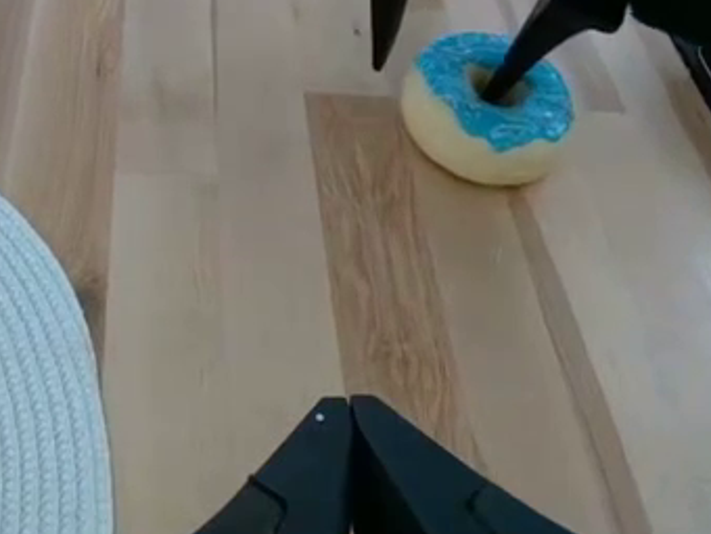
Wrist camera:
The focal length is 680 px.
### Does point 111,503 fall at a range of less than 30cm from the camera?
yep

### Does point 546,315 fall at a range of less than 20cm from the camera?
nope

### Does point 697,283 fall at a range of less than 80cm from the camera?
yep

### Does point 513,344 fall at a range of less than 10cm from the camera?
nope

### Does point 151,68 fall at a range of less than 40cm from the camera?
yep

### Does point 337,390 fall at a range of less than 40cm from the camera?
yep

